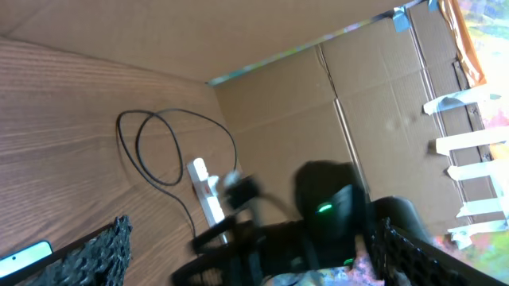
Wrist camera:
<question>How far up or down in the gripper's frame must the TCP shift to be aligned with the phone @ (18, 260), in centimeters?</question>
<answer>16.8 down</answer>
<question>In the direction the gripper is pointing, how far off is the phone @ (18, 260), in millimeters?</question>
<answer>124</answer>
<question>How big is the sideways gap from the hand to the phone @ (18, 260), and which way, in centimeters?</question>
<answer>25.9 left</answer>
